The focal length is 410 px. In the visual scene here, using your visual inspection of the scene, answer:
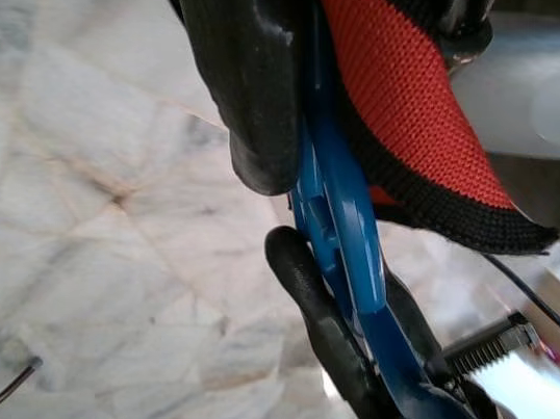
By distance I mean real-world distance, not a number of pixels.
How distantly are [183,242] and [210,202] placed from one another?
0.451 feet

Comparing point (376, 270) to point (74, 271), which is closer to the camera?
point (376, 270)

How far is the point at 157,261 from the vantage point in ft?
3.575

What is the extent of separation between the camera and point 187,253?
1112 millimetres

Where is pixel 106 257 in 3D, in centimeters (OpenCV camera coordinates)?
(-42.5, 11.7, 102.5)

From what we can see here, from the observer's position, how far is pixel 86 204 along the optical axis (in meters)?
0.927

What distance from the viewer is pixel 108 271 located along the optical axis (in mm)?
1052

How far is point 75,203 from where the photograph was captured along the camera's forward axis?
916 millimetres

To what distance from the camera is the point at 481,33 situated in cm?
6.1

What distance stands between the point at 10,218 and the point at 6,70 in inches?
12.67

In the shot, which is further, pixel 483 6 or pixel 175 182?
pixel 175 182

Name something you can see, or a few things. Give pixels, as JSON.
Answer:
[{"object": "hanger", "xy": [342, 221]}]

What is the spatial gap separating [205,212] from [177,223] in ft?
0.243

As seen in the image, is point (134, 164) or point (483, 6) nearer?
point (483, 6)

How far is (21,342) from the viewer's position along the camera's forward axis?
3.578ft

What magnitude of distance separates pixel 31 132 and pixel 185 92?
30.6cm

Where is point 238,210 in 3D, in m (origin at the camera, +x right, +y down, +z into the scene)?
(-0.108, 0.003, 1.094)

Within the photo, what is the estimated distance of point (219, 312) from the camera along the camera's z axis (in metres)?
1.313
